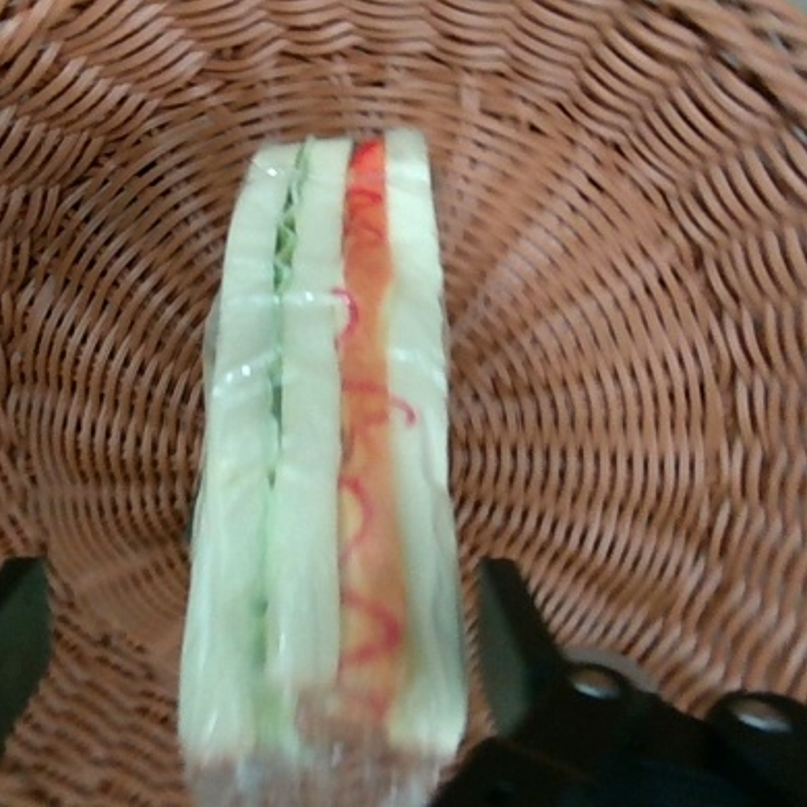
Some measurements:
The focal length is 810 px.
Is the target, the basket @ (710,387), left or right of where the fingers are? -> right
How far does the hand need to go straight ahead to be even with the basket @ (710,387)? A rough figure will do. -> 3 in
